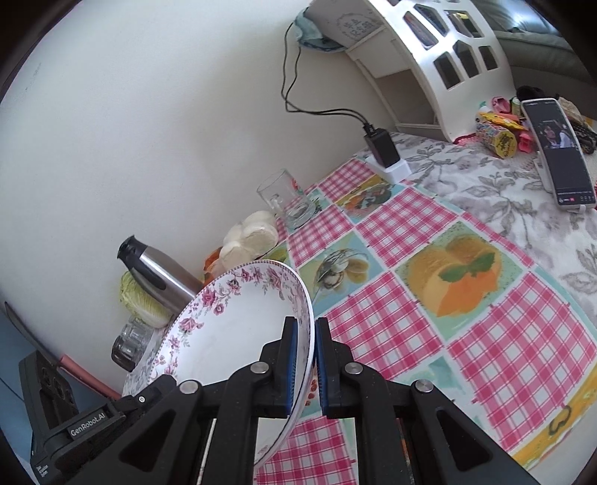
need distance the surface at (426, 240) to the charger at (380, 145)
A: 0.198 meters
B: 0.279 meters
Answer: A
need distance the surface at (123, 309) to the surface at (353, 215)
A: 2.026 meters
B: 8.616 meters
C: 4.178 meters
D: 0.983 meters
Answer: D
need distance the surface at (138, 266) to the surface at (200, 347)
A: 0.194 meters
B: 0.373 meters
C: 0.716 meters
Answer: B
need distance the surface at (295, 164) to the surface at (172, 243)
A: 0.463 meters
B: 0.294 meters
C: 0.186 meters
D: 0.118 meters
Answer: A
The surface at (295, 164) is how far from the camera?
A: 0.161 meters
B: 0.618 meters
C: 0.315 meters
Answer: B
